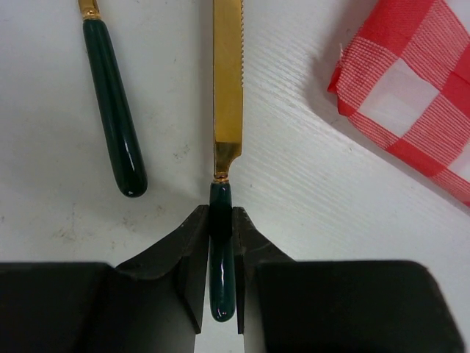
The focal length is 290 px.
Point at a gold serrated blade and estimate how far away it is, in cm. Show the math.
Pixel: (228, 64)
Endpoints: (214, 90), (242, 90)
Size in the image = 242 - 214 = 28 px
True size ≈ 1.3 cm
Depth = focal length * true size / size in the image = 290 * 1.3 / 28 = 13.5 cm
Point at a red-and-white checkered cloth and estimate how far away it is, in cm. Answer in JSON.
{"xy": [400, 80], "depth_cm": 13.1}
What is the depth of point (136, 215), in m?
0.15
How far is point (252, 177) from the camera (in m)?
0.16
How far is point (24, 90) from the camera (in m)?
0.13
